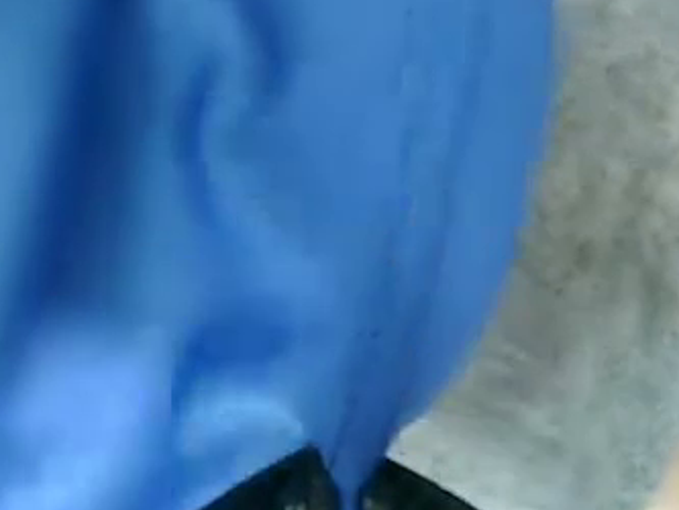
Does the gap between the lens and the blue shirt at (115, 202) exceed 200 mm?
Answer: no
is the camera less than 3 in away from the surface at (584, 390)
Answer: no
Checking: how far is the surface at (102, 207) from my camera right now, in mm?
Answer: Looks like 120 mm.
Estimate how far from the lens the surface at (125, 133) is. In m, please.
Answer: 0.118 m, roughly.
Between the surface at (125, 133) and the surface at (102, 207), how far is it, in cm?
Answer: Looks like 1.0 cm.
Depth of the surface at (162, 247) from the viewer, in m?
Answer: I'd estimate 0.122 m.
